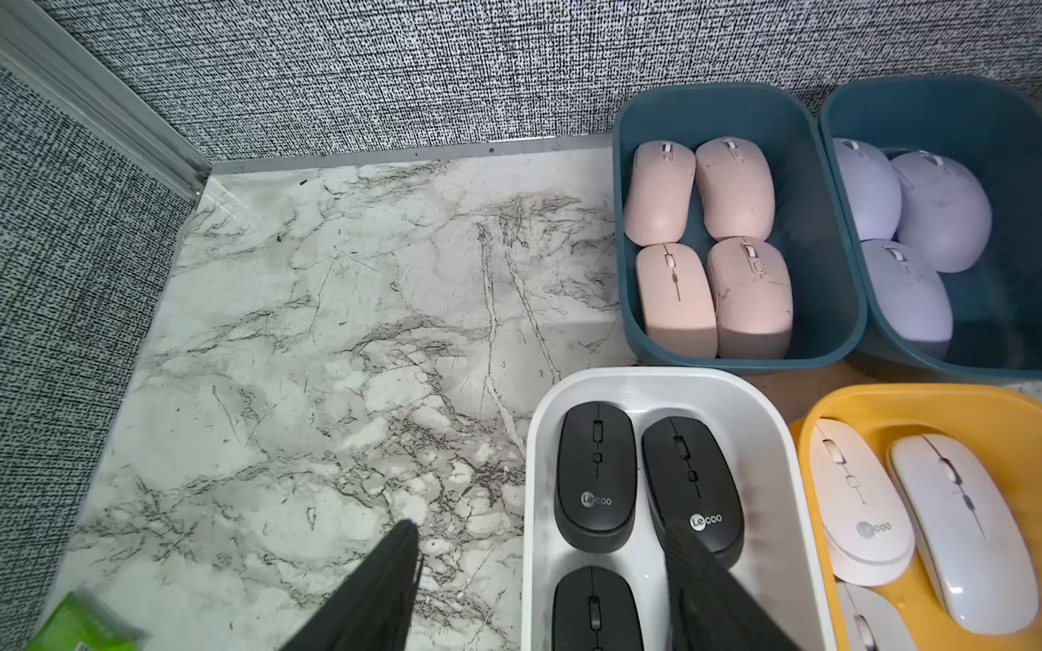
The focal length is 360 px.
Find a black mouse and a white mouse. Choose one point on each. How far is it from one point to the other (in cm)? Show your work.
Black mouse: at (595, 493), depth ~ 24.1 cm
White mouse: at (866, 521), depth ~ 22.9 cm
Gap across the image ~ 16.9 cm
Depth gap = 24.1 - 22.9 = 1.2 cm
Total distance = sqrt(gap across the image**2 + depth gap**2) = sqrt(16.9**2 + 1.2**2) = 16.9 cm
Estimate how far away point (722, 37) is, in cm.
33.6
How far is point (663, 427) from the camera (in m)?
0.260
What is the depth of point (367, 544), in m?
0.275
